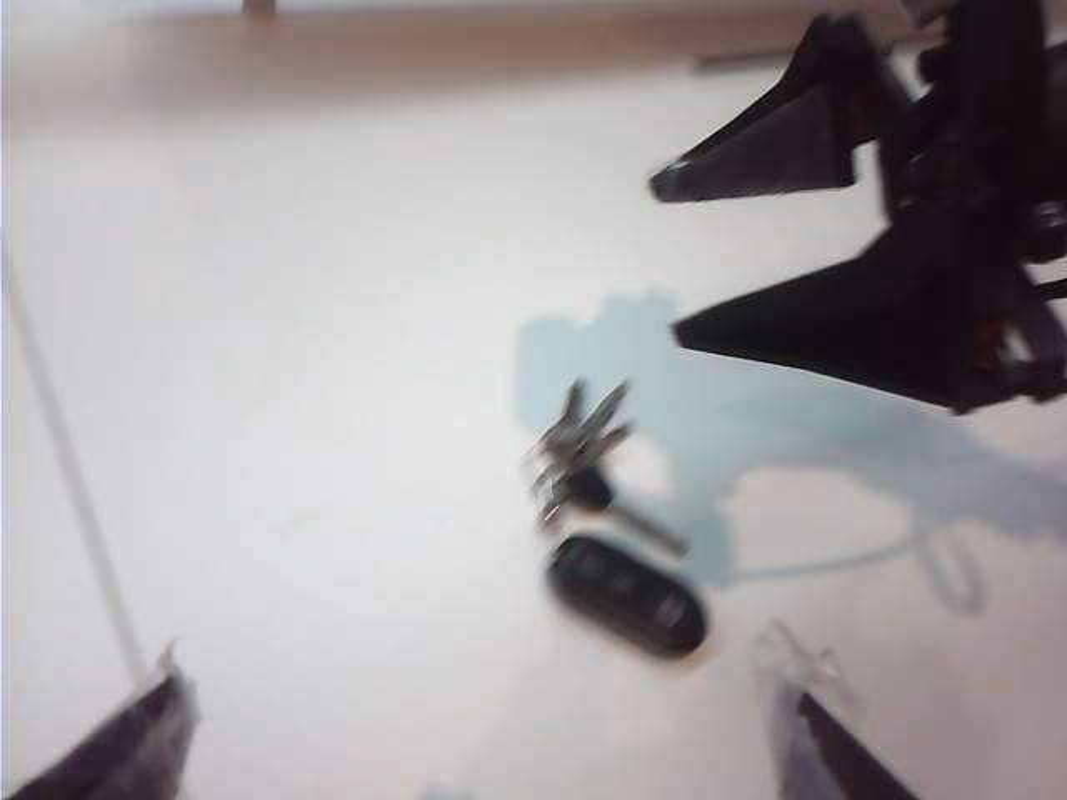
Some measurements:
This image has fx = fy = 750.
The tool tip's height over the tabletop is 191 mm.
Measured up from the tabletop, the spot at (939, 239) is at 180 mm.
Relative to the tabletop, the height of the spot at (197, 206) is 0 mm.
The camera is 288 mm above the tabletop.
